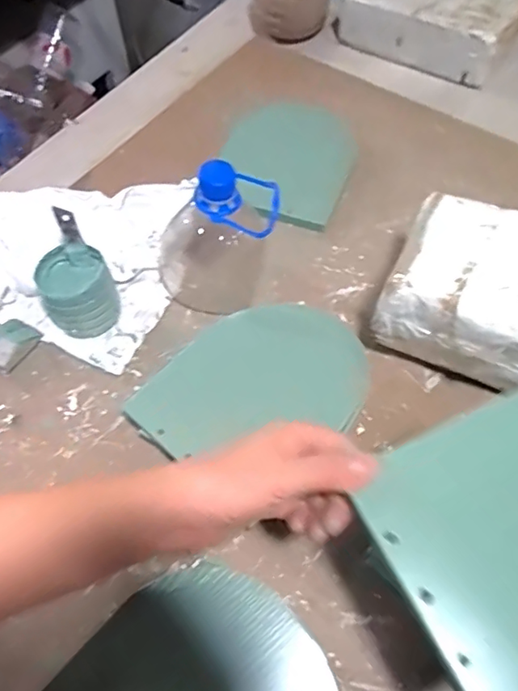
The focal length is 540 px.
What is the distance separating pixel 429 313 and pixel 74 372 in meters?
0.32

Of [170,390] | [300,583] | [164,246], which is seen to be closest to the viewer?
[300,583]

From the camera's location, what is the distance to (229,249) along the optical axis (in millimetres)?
563

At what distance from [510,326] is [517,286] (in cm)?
3.2

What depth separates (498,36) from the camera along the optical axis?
0.68 metres

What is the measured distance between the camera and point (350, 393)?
1.524 feet

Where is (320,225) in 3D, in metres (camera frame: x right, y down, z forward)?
(0.065, -0.127, 0.587)

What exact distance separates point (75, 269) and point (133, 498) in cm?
29.8

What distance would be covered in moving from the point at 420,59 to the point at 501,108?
0.12 m

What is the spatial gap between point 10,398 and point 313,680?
355 mm

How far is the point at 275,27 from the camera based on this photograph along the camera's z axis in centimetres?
76.2

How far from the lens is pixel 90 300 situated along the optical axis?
476 millimetres

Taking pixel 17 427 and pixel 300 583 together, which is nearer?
pixel 300 583

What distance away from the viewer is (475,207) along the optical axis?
45.5 centimetres

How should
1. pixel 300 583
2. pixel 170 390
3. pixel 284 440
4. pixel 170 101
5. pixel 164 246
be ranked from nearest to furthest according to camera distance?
pixel 284 440 → pixel 300 583 → pixel 170 390 → pixel 164 246 → pixel 170 101

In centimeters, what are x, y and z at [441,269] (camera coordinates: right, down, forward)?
(14.1, -5.8, 42.6)

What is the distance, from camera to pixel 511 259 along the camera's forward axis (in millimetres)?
424

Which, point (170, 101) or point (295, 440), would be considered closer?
point (295, 440)

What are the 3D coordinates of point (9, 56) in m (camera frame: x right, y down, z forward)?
(-0.654, -0.749, 1.444)

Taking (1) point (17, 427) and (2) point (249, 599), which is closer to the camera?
(2) point (249, 599)

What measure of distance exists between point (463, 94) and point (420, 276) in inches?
16.10

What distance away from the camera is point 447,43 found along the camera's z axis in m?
0.69

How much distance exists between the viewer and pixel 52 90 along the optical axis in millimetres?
1472
